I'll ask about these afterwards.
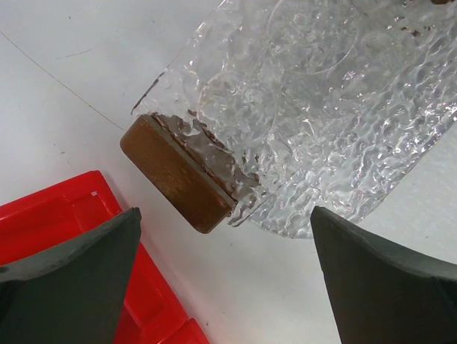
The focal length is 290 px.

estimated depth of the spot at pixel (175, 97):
20.7 centimetres
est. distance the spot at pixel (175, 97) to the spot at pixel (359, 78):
12.0 centimetres
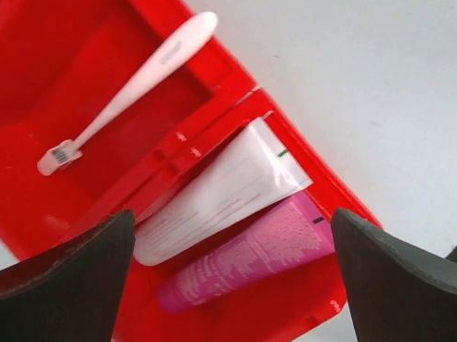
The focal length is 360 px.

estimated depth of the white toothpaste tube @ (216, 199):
22.9 centimetres
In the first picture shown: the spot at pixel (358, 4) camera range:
17.2 centimetres
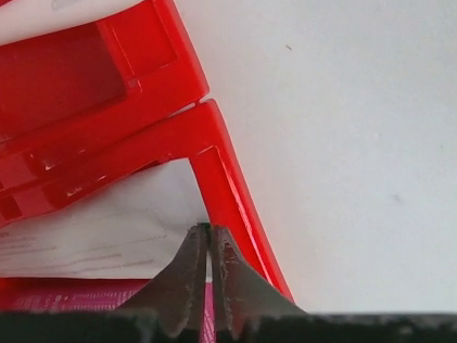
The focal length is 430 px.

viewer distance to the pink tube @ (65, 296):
18.6 centimetres
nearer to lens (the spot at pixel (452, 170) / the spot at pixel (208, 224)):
the spot at pixel (208, 224)
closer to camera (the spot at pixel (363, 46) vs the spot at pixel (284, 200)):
the spot at pixel (363, 46)
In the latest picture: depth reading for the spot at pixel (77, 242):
17.3 centimetres
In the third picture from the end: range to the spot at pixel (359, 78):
17.5 centimetres
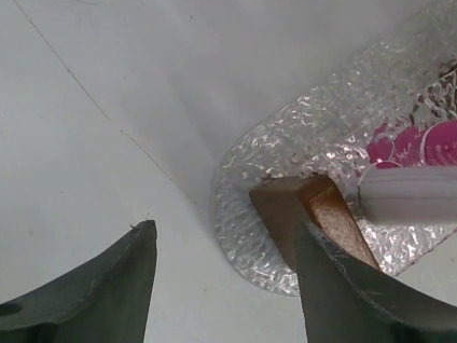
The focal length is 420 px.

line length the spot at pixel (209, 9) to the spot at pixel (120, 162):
11.1 centimetres
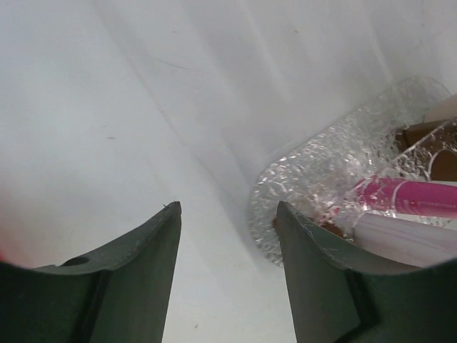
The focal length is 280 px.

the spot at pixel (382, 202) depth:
21.2 centimetres
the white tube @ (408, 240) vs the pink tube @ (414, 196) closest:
the white tube
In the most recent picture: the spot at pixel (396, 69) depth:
30.5 centimetres
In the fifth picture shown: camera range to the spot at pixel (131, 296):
8.0 centimetres
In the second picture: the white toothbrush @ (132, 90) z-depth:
23.5 centimetres
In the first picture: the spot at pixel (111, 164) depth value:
22.7 centimetres
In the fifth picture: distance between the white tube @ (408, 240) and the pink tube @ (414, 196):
4.8 centimetres
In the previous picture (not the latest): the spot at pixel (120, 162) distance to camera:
24.7 centimetres
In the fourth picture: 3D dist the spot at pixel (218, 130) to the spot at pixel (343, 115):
8.8 centimetres
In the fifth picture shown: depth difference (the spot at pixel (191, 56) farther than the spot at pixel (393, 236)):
6.5 centimetres
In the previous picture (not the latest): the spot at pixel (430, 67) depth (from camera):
30.6 centimetres
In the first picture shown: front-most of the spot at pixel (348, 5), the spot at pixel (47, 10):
the spot at pixel (348, 5)
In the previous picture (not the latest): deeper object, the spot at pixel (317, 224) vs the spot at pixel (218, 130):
the spot at pixel (218, 130)
